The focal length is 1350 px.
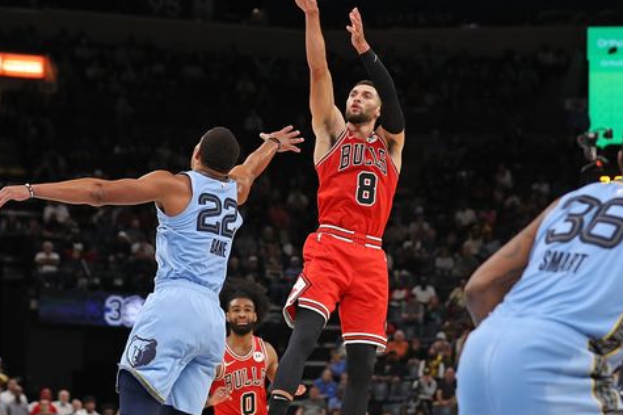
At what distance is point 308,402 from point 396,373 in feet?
5.32

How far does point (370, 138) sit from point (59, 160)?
72.1 feet

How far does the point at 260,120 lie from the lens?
3441 centimetres

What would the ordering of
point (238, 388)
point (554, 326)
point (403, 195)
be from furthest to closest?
point (403, 195), point (238, 388), point (554, 326)

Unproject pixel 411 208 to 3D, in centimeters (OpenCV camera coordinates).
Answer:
(222, 1, 3000)

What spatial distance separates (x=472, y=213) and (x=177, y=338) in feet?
70.6

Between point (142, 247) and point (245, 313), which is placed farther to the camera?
point (142, 247)

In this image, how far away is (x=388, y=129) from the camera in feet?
30.7

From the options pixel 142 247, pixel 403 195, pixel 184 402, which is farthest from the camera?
pixel 403 195

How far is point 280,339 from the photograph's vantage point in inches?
999

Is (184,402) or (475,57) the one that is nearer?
(184,402)

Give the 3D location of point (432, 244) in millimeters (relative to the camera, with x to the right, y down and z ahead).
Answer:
(2502, 775, 27873)

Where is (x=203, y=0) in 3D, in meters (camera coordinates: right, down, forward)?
(-2.99, -5.75, 37.56)

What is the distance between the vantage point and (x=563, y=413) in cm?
469

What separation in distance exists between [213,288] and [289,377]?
75cm

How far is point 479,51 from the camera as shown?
1481 inches

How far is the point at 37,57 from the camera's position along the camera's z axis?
114 ft

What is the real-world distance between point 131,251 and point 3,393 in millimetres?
5969

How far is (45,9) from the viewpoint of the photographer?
36.3 m

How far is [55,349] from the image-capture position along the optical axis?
84.5 feet

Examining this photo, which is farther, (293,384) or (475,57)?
(475,57)

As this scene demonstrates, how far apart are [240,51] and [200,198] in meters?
29.8

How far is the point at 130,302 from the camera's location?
82.7 ft
